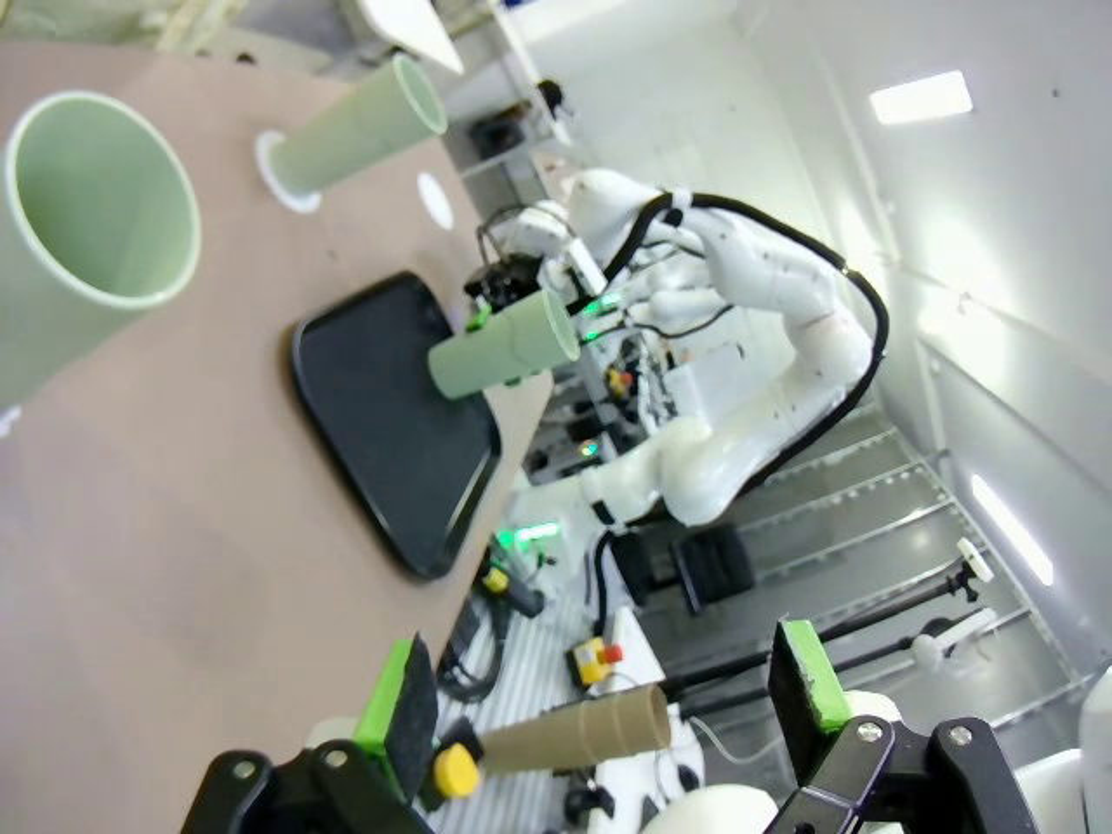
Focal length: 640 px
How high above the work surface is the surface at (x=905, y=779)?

approximately 32.0 cm

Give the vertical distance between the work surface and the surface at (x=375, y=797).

approximately 23.3 cm

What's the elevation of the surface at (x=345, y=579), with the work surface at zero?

approximately 0.0 cm

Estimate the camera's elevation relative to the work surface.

approximately 31.0 cm

